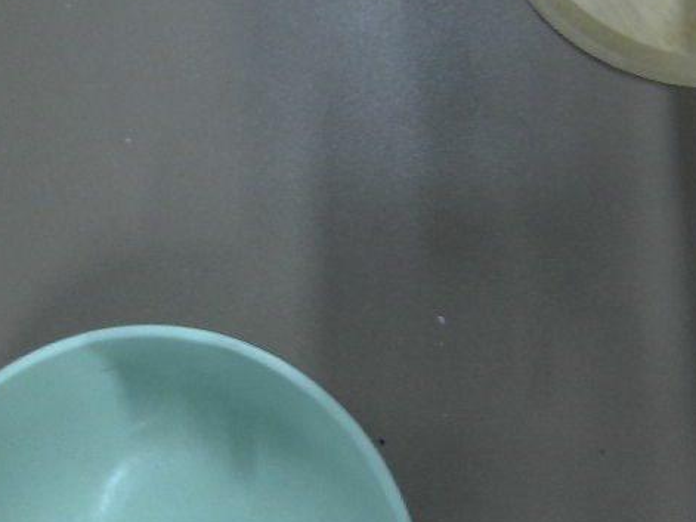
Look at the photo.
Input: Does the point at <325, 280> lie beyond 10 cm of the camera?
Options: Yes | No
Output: Yes
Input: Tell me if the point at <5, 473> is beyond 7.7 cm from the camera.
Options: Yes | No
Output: Yes
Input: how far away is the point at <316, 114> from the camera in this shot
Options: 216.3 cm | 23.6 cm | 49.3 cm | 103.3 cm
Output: 23.6 cm
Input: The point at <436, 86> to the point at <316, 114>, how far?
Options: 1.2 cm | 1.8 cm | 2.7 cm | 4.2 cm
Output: 4.2 cm
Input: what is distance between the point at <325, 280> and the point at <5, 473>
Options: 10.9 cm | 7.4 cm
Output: 10.9 cm
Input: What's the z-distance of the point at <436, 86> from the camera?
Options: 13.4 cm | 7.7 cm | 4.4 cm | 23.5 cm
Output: 23.5 cm
